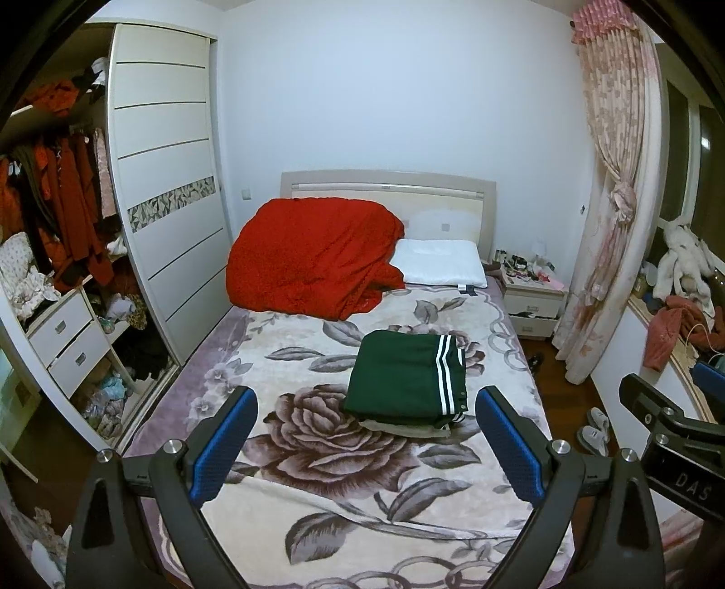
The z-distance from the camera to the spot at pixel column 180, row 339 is 1.35 m.
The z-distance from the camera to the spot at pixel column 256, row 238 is 1.17 m.
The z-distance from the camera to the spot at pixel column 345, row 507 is 0.51 m.
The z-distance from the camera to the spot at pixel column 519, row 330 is 1.55 m.
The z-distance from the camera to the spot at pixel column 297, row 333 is 1.03 m.
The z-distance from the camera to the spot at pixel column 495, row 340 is 1.00 m.
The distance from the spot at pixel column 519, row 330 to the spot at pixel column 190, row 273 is 2.05 m.
